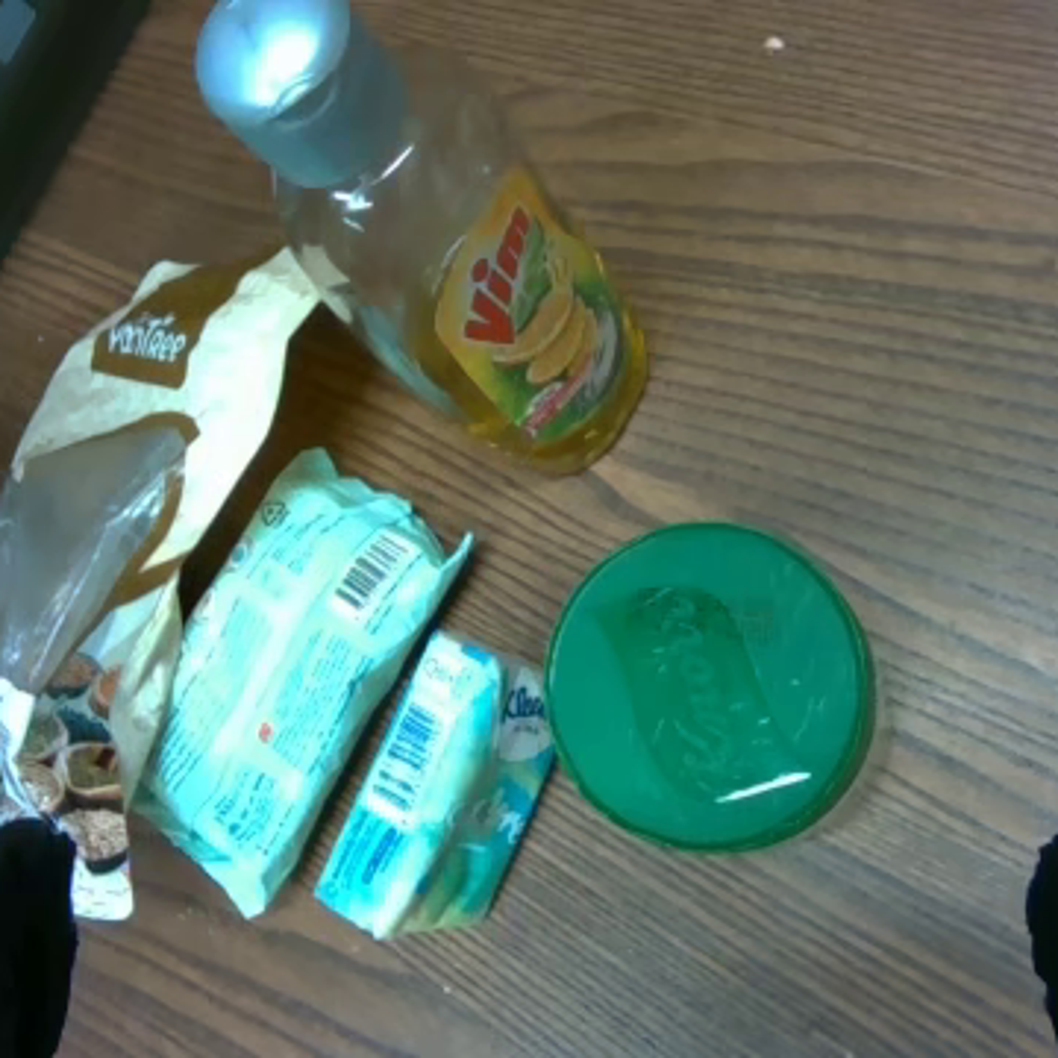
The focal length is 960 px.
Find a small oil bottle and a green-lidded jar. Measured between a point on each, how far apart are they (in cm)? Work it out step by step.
Small oil bottle: pixel (445, 254), depth ≈ 20.2 cm
Green-lidded jar: pixel (712, 703), depth ≈ 18.8 cm
Gap in the image plane ≈ 10.7 cm
Depth gap = 20.2 - 18.8 = 1.4 cm
Total distance = sqrt(gap in the image plane^2 + depth gap^2) = sqrt(10.7^2 + 1.4^2) = 10.8 cm
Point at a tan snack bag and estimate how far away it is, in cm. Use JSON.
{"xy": [13, 739], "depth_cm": 26.2}
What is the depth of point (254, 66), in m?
0.163
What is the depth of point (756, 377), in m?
0.293
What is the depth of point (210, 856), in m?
0.283
